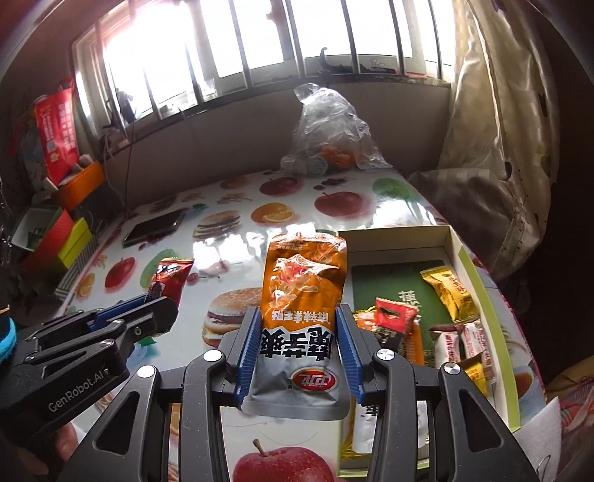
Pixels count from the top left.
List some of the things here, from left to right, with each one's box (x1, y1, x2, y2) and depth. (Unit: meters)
- black smartphone: [123, 209, 187, 248], 0.428 m
- clear plastic bag: [281, 83, 391, 176], 0.410 m
- green cardboard box: [338, 225, 520, 477], 0.257 m
- red package: [375, 298, 418, 335], 0.166 m
- yellow snack packet: [420, 265, 479, 323], 0.172 m

